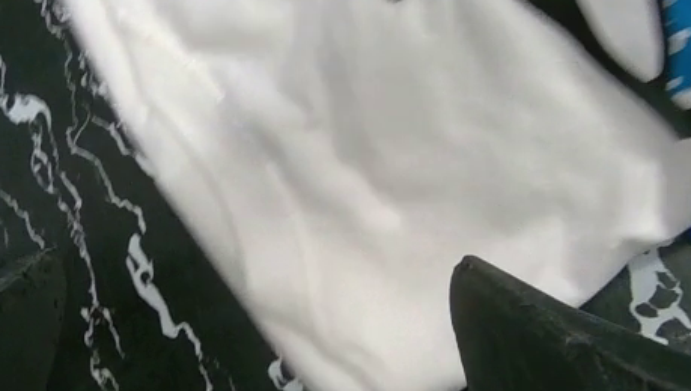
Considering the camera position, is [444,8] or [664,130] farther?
[444,8]

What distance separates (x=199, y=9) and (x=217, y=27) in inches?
0.50

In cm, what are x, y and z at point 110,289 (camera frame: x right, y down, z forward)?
(-11.5, 4.6, 30.8)

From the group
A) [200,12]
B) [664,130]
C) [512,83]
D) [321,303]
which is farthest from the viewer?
[200,12]

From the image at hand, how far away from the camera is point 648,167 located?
17.0cm

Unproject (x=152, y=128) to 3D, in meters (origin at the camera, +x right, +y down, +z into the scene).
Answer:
(-0.083, -0.029, 0.270)

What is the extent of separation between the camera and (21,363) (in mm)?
117

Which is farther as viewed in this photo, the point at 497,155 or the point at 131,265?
the point at 131,265

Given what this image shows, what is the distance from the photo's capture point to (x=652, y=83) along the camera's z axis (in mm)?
156

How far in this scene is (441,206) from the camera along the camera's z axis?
216mm

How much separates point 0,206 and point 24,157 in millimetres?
32

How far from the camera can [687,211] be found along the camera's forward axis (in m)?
0.167

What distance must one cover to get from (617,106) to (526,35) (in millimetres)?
30

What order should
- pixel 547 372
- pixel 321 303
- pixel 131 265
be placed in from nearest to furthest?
1. pixel 547 372
2. pixel 321 303
3. pixel 131 265

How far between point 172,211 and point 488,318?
200mm

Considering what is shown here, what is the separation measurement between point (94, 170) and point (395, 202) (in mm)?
169

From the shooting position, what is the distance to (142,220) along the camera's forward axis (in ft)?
0.996

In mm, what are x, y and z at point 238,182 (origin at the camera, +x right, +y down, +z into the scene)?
(-44, -5, 260)

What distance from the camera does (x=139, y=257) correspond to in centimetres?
30.3

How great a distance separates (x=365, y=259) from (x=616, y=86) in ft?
0.343

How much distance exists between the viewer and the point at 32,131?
0.334 metres

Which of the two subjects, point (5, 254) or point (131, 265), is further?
point (5, 254)

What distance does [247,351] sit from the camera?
279 millimetres
